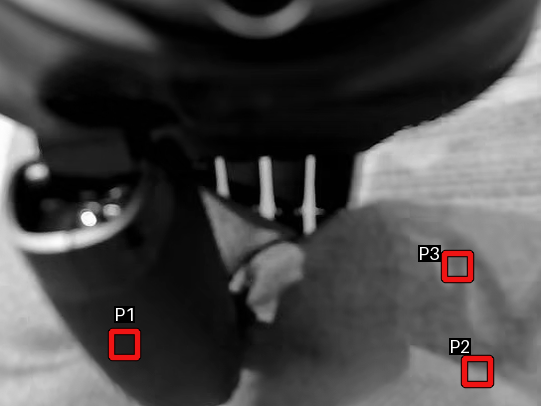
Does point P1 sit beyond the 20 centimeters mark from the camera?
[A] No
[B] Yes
A
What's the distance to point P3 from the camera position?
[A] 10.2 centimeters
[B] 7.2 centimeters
A
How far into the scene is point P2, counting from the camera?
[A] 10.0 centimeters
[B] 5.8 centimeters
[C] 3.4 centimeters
A
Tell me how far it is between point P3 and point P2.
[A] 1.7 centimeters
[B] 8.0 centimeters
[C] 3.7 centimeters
C
